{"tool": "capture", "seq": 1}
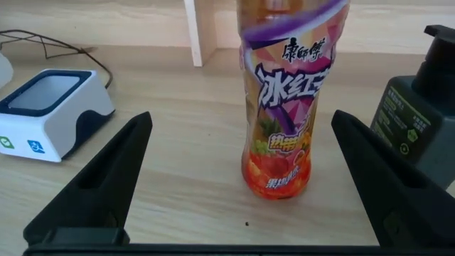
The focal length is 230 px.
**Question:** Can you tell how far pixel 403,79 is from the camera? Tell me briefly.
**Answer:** Approximately 17.5 cm.

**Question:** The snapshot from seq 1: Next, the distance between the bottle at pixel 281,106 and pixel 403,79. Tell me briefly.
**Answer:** Somewhere around 10.8 cm.

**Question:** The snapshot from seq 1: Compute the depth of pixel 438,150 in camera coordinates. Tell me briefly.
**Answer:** Somewhere near 15.0 cm.

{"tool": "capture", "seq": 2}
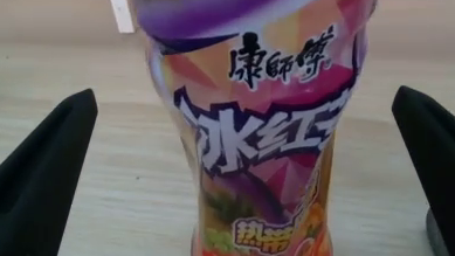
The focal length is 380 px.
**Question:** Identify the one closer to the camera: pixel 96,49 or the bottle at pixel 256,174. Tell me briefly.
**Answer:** The bottle at pixel 256,174 is the nearer one.

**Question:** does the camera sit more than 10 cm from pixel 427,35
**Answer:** Yep.

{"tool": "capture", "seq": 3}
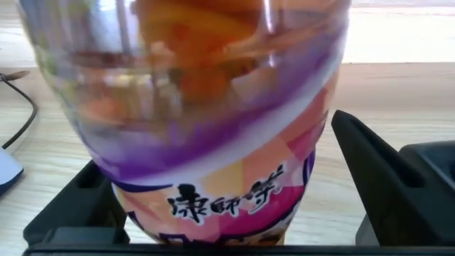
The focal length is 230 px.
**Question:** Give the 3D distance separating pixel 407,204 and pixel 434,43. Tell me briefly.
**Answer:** I get 37.5 cm.

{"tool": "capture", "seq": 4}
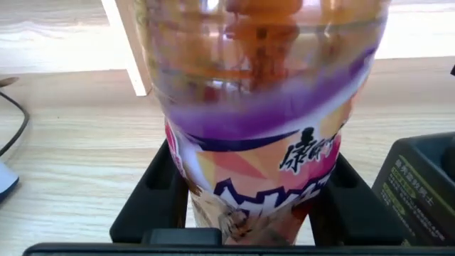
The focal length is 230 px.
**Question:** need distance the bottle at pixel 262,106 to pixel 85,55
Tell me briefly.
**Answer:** It comes to 50.1 cm.

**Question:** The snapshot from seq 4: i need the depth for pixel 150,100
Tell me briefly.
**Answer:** Maybe 35.4 cm.

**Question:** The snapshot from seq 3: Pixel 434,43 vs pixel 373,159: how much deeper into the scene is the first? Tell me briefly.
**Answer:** Around 23.7 cm deeper.

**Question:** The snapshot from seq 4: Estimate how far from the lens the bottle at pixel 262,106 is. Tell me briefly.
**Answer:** 5.5 cm or so.

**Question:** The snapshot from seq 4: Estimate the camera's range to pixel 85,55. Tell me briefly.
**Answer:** I'd say 44.8 cm.

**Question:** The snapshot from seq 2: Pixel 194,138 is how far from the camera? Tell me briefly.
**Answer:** Pixel 194,138 sits about 10.2 cm away.

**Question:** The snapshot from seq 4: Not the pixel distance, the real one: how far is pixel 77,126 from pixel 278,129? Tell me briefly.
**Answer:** About 34.6 cm apart.

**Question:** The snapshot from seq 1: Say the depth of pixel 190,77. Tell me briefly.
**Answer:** Roughly 42.3 cm.

